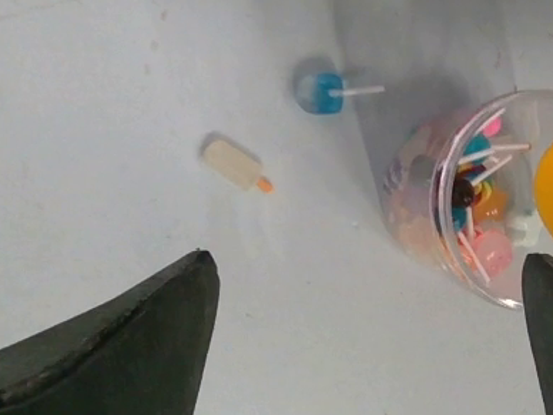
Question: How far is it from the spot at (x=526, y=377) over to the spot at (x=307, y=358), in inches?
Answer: 4.7 in

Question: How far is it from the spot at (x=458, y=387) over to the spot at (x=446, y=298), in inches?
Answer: 1.9 in

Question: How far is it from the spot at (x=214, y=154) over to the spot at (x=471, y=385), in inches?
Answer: 7.0 in

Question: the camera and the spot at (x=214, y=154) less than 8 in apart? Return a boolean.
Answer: false

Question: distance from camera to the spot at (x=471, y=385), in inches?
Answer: 12.4 in

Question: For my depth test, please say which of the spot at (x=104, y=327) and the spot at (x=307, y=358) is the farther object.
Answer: the spot at (x=307, y=358)

